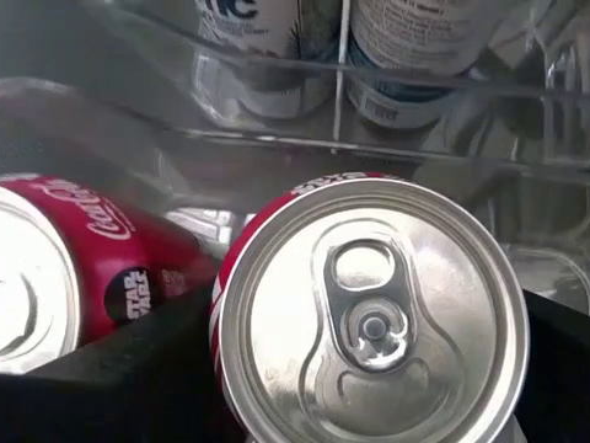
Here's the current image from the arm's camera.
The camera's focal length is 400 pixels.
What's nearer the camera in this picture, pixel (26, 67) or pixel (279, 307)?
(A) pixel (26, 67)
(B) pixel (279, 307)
B
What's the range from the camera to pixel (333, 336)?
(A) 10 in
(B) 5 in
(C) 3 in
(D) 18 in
C
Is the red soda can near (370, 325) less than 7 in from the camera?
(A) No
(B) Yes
B
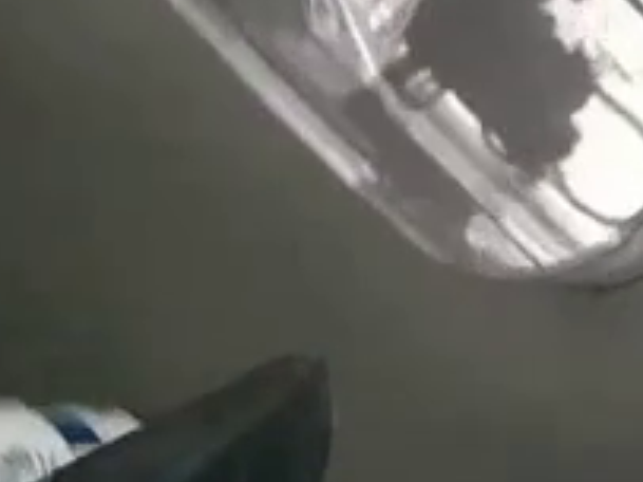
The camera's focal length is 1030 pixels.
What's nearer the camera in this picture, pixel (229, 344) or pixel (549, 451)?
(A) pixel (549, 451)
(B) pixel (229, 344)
A
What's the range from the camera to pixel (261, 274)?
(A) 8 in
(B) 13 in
B
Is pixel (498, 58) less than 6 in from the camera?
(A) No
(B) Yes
A
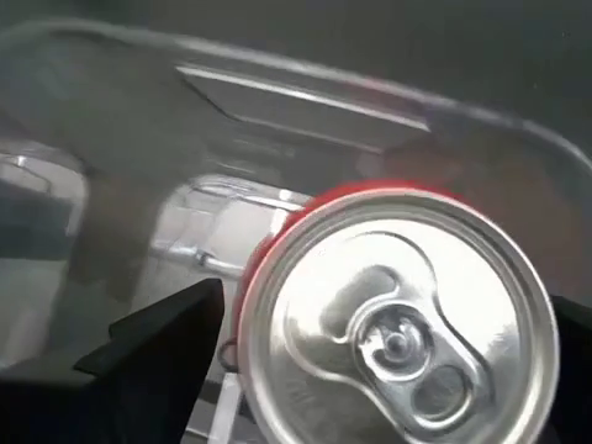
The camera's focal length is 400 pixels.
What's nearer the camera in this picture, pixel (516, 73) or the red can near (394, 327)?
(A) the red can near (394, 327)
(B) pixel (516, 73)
A
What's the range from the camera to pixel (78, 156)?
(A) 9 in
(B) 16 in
A
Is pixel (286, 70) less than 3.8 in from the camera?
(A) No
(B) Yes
A
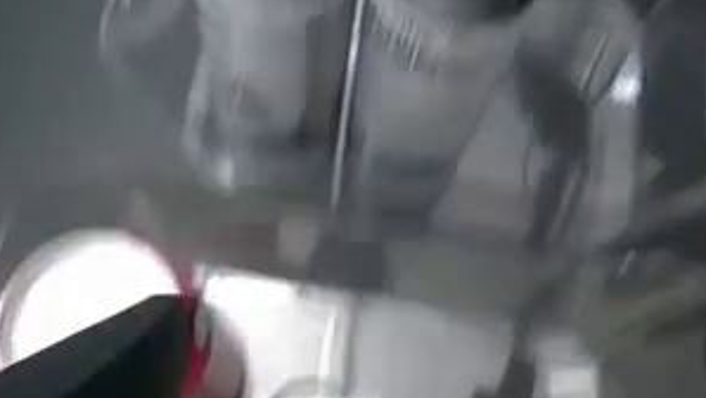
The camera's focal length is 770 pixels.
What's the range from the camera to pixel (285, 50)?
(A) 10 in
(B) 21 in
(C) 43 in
A
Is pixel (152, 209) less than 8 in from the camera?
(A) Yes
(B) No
B
